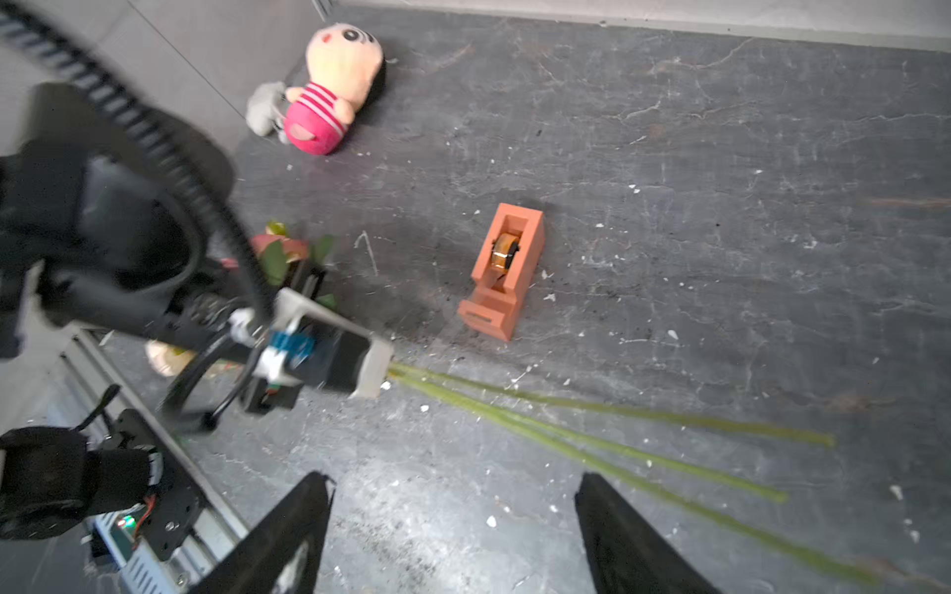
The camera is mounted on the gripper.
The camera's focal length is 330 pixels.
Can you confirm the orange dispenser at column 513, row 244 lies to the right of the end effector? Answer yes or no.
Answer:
Yes
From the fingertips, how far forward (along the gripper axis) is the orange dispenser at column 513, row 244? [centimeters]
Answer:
About 23.4 centimetres
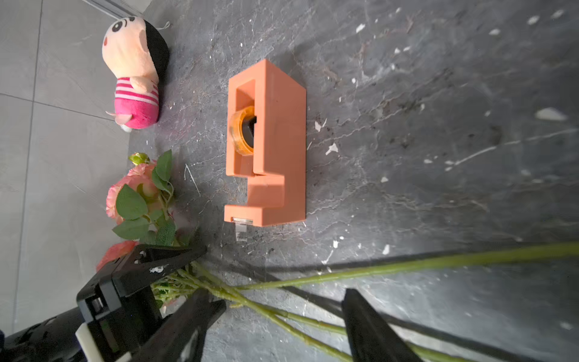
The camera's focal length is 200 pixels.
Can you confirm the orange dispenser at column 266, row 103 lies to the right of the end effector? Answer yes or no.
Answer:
No
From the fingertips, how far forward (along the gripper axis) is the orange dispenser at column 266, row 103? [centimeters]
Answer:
About 8.9 centimetres
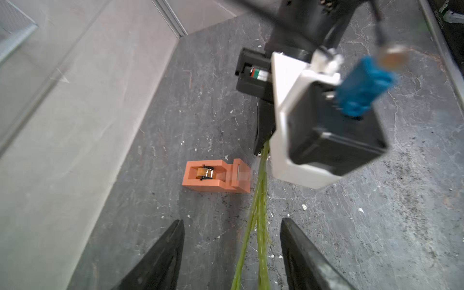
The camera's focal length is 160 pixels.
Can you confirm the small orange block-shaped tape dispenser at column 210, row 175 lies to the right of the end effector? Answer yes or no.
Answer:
No
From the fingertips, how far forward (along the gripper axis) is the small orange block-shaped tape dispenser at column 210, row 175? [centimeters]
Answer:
About 16.2 centimetres
